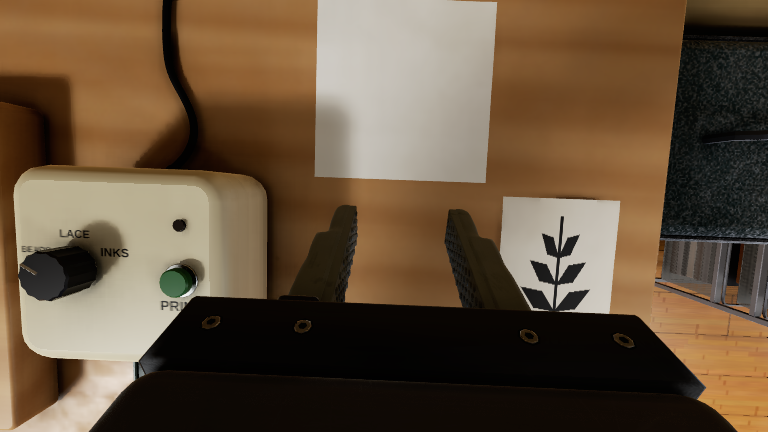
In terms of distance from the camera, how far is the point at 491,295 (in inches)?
3.90

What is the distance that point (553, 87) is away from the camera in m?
0.258

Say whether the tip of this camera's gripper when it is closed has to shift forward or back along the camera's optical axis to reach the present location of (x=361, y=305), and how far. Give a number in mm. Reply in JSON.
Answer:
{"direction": "back", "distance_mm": 88}

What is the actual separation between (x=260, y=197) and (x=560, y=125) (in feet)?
0.838

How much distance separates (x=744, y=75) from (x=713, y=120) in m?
0.076

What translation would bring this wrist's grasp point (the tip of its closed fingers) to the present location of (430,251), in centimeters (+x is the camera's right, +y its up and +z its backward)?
(3.2, -2.7, -10.8)

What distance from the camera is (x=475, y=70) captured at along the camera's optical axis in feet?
0.845

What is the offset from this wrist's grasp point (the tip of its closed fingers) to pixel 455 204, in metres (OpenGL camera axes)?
(0.053, 0.014, -0.104)

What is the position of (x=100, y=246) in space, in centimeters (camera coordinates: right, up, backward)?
(-17.9, -1.9, -19.4)

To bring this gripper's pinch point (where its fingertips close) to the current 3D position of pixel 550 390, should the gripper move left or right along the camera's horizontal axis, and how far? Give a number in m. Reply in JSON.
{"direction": "right", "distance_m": 0.022}

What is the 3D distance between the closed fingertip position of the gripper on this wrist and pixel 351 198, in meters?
0.114

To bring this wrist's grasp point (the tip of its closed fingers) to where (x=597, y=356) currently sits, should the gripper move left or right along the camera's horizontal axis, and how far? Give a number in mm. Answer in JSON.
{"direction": "right", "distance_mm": 35}

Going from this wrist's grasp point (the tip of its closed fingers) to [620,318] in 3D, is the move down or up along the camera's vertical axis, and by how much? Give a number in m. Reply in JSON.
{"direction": "down", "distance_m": 0.021}

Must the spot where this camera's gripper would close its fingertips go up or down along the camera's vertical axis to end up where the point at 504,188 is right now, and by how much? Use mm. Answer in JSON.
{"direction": "up", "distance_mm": 28}

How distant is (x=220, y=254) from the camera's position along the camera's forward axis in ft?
0.642

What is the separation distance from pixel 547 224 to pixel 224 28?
1.052ft

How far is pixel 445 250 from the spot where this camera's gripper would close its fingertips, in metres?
0.120

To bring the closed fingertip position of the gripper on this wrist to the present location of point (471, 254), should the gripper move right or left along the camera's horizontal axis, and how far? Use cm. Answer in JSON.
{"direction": "right", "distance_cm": 2.5}

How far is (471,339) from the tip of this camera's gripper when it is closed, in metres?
0.099

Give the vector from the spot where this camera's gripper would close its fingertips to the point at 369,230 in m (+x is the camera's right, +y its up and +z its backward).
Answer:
(-0.022, -0.009, -0.107)
